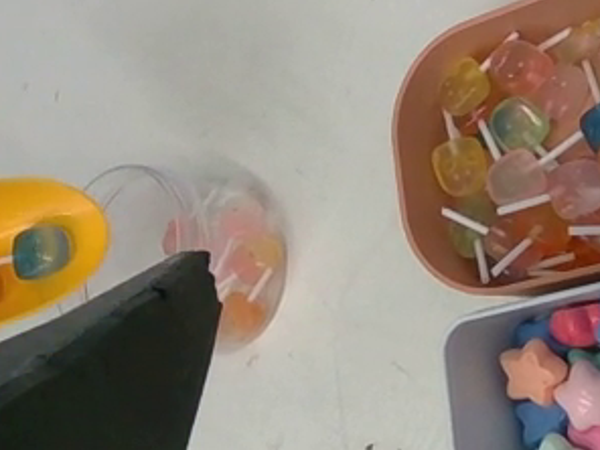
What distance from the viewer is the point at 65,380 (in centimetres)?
10.3

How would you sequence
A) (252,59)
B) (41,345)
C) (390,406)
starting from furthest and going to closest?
(252,59) > (390,406) > (41,345)

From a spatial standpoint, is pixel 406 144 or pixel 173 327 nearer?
pixel 173 327

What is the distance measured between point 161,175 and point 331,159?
4.56 inches

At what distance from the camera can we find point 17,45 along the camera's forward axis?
59.8 centimetres

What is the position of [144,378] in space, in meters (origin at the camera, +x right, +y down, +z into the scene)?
(-0.020, 0.020, 0.125)

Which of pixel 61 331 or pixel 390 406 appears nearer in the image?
pixel 61 331

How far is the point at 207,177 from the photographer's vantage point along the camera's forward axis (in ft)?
1.52

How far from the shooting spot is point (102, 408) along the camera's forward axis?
0.11m

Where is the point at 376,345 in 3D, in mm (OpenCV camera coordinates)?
(34, 51, 379)

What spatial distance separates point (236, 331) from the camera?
42.0 cm

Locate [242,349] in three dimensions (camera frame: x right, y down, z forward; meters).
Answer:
(-0.025, 0.058, 0.431)

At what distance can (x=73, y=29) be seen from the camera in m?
0.56

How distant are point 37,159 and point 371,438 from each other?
0.29 m

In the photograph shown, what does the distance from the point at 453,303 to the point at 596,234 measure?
94 millimetres

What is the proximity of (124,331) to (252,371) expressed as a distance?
12.24 inches

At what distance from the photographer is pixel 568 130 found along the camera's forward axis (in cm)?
31.3

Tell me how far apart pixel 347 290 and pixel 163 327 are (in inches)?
10.41

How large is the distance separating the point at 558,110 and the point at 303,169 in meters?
0.14

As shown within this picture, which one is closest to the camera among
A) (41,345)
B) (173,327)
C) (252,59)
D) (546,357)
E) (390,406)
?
(41,345)

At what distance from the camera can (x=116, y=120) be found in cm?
51.8

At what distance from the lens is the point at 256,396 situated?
421 mm

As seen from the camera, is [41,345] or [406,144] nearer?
[41,345]
